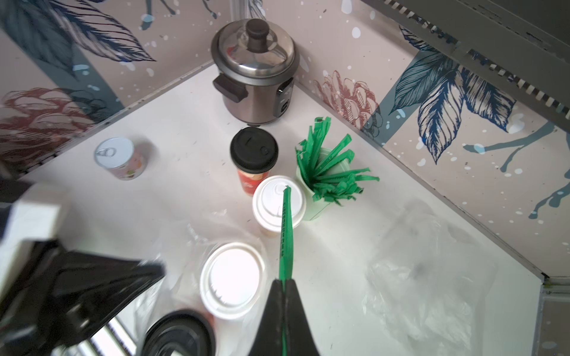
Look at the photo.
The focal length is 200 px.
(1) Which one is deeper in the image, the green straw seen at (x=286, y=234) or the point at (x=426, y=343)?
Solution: The point at (x=426, y=343).
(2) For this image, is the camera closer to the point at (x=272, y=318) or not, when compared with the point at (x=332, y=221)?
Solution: Yes.
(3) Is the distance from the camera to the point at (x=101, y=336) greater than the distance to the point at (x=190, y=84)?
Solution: No.
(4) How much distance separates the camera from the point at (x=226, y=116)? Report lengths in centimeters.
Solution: 59.2 cm.
